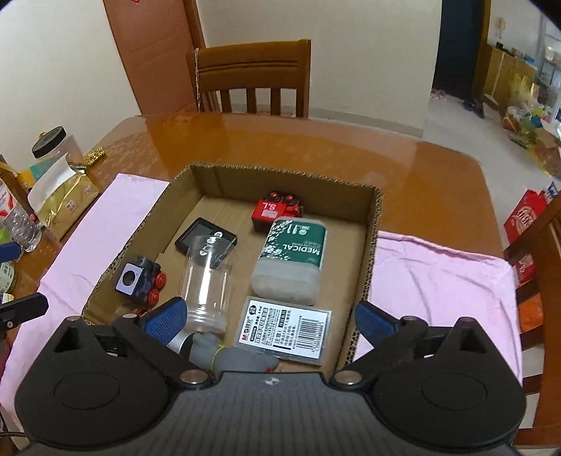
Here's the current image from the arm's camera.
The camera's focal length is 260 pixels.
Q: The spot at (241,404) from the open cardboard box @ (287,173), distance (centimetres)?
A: roughly 27.8 centimetres
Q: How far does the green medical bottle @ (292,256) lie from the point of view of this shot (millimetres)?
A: roughly 243 millimetres
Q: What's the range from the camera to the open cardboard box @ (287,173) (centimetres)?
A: roughly 30.0 centimetres
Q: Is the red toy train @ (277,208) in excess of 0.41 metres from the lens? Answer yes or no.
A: no
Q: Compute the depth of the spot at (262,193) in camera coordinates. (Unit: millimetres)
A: roughly 340 millimetres
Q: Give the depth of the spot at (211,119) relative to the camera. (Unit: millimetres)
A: roughly 551 millimetres
